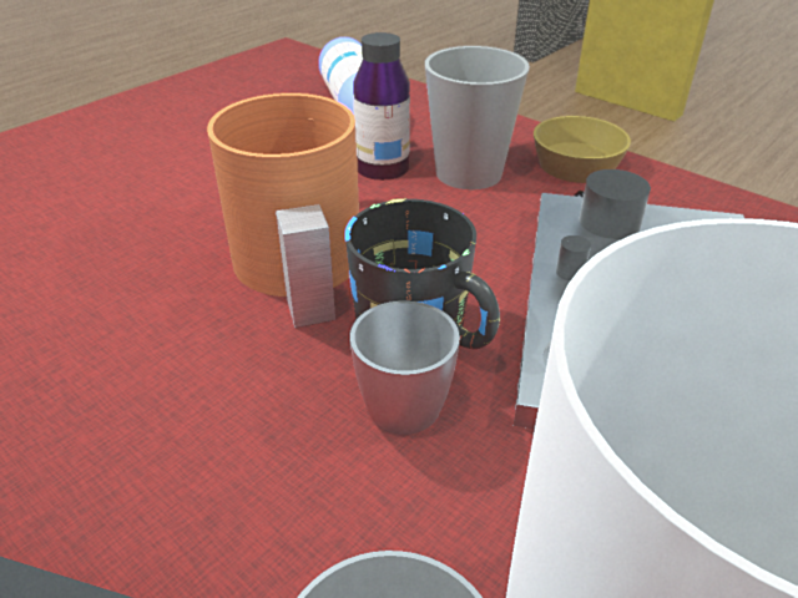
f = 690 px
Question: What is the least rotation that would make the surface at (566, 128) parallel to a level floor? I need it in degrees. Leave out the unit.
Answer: 73

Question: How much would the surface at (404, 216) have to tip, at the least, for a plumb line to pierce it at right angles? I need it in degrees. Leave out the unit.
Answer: 87

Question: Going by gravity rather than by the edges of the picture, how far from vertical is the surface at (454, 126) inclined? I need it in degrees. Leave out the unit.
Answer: 7

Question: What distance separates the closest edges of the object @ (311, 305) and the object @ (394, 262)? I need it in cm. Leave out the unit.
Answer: 1.0

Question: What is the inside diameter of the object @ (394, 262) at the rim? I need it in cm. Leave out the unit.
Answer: 6.9

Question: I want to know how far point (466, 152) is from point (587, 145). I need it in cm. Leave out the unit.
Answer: 13.8

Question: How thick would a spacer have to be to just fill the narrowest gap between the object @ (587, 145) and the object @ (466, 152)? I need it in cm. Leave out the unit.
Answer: 2.4

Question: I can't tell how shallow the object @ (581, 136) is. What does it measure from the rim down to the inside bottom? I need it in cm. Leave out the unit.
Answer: 2.1

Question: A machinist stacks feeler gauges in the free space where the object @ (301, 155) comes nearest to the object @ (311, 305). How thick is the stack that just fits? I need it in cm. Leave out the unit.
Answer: 0.5

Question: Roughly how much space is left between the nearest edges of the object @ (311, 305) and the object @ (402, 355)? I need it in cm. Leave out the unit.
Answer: 5.7

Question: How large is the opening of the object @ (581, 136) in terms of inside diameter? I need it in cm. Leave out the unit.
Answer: 7.5

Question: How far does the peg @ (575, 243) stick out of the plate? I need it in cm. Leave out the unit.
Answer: 2.3

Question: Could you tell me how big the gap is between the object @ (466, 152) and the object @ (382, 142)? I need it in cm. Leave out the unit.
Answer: 1.4

